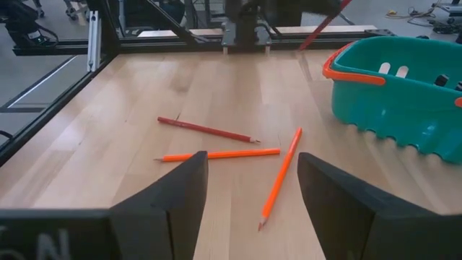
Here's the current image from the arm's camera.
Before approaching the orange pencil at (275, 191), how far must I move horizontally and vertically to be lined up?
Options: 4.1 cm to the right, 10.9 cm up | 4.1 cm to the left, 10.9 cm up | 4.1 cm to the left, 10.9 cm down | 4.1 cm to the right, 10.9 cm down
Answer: 4.1 cm to the right, 10.9 cm down
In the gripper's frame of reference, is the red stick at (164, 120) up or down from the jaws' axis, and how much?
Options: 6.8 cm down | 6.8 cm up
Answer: 6.8 cm down
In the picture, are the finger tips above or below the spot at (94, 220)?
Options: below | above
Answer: above
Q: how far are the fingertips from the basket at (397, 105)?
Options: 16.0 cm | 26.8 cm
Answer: 26.8 cm
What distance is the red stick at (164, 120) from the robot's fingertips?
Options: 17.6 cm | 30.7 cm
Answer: 30.7 cm
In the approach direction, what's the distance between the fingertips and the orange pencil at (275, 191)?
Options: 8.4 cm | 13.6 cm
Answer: 13.6 cm
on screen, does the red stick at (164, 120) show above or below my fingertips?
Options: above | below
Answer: above
